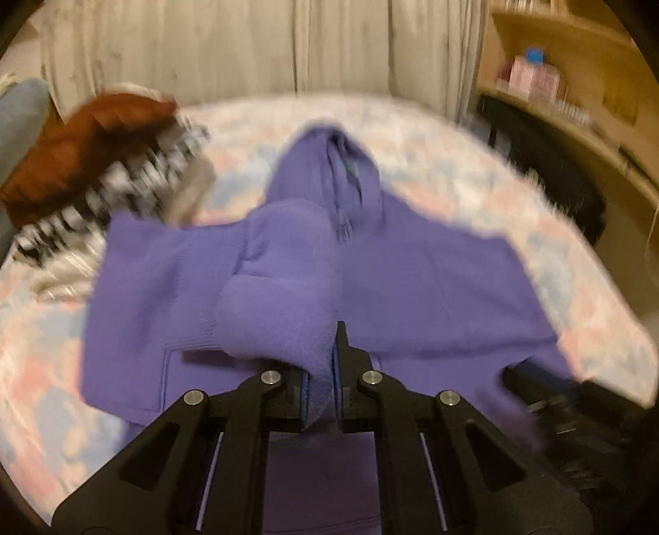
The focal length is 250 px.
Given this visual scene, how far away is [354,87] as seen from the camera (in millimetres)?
1126

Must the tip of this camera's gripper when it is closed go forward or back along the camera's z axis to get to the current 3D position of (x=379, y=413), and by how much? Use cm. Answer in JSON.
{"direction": "back", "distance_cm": 6.5}

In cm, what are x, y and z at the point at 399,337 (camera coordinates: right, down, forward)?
(6.6, 6.5, 20.6)

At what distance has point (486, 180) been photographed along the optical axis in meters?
0.511

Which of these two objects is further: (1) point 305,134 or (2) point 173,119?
(1) point 305,134

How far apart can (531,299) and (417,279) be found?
170mm

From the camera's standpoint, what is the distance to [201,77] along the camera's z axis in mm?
933

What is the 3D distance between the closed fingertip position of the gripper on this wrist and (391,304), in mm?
119

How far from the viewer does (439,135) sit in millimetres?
708

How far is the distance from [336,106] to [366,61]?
529 mm

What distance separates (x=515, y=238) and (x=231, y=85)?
1.359 metres

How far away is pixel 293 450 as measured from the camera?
0.484 ft

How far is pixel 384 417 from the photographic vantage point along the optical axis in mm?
61

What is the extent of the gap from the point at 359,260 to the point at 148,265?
0.214 meters

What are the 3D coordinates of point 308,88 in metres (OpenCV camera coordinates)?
(-0.078, -0.909, 1.103)

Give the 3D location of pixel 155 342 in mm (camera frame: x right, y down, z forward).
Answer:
(-147, 70, 179)

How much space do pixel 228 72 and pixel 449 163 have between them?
114.5 centimetres

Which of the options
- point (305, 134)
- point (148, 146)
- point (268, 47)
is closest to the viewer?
point (148, 146)

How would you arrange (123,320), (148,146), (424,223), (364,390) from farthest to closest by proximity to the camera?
1. (424,223)
2. (148,146)
3. (123,320)
4. (364,390)

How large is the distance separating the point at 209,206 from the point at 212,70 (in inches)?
44.24

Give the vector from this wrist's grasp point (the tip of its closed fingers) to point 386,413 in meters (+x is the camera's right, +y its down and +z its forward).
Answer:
(0.019, 0.009, -0.068)

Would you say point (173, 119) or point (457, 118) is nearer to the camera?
point (173, 119)

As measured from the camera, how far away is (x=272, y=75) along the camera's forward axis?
1.018m

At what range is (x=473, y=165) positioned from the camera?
56.4cm

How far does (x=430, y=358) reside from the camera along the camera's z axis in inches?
7.83

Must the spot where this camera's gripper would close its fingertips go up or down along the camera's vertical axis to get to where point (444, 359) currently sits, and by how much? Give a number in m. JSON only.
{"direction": "down", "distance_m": 0.052}
